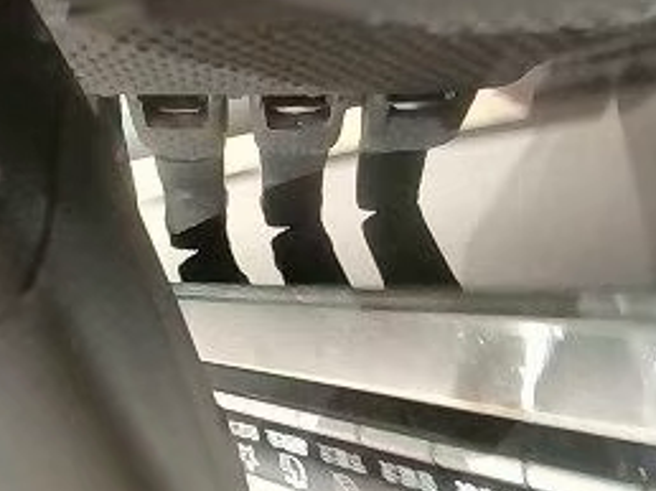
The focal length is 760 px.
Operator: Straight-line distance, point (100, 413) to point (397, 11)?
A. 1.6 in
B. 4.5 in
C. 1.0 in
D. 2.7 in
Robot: A.
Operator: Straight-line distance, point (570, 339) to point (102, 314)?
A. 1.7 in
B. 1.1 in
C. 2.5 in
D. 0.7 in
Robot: C.
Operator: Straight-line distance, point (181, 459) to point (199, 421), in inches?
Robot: 0.2 in
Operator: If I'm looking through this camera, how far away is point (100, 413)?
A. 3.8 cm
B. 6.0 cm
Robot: B.
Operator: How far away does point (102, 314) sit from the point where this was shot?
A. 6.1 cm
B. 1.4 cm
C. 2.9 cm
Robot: A.
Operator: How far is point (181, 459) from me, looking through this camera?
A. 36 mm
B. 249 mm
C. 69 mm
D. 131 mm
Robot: C.
